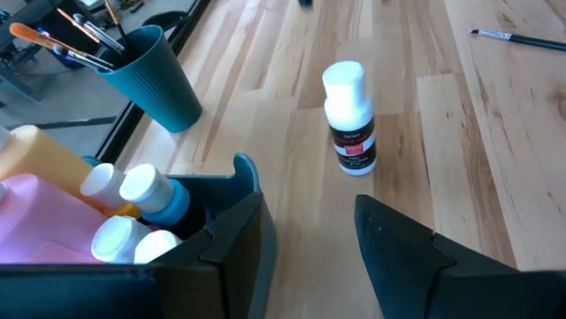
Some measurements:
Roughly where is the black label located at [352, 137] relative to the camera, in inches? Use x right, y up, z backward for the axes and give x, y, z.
(1.9, 0.7, -8.3)
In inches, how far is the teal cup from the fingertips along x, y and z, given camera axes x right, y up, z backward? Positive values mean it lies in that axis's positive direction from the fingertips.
(-5.9, 4.1, -7.4)
